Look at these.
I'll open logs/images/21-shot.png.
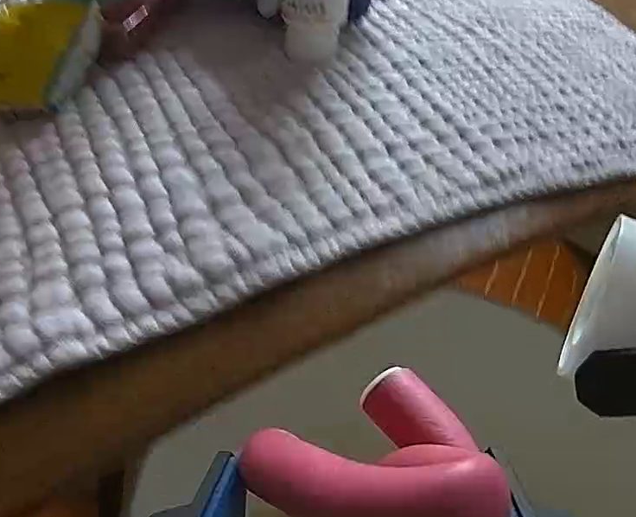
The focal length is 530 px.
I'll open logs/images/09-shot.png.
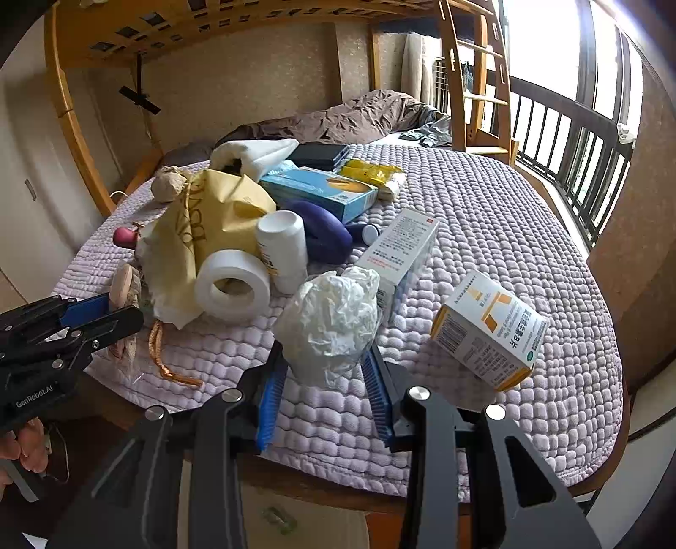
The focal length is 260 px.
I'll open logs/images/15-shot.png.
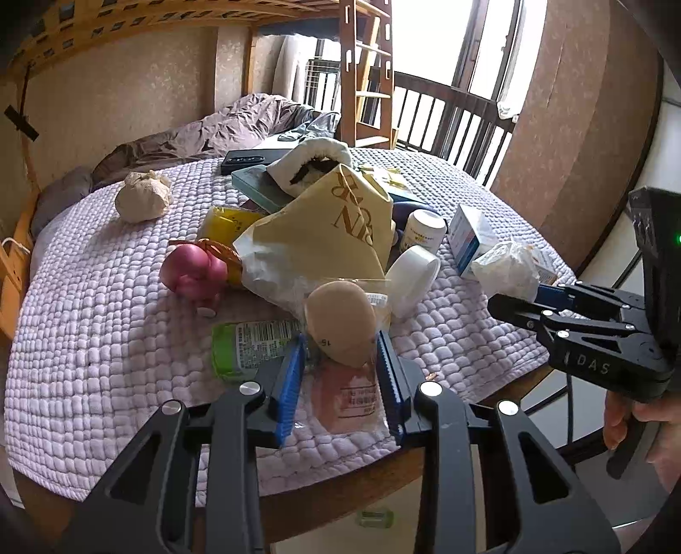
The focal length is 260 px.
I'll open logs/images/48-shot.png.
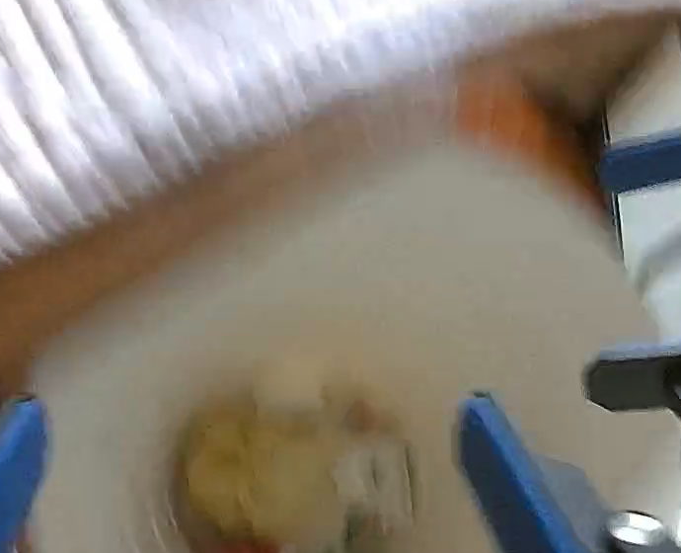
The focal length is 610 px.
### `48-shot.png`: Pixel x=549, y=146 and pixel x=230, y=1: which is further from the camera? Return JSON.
{"value": "pixel x=549, y=146"}

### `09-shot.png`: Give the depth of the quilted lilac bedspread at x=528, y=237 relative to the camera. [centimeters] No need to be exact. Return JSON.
{"value_cm": 20}

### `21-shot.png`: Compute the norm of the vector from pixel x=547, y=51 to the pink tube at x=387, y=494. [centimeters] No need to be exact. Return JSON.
{"value_cm": 31}

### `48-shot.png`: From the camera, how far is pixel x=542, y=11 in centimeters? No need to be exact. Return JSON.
{"value_cm": 17}

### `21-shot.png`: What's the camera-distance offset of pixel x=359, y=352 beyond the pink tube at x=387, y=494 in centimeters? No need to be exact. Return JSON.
{"value_cm": 17}

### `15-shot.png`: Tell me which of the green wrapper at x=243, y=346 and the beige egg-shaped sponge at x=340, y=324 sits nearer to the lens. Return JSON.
{"value": "beige egg-shaped sponge"}

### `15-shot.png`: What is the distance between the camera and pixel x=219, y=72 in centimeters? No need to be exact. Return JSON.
{"value_cm": 150}

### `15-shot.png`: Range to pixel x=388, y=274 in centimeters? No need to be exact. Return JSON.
{"value_cm": 16}

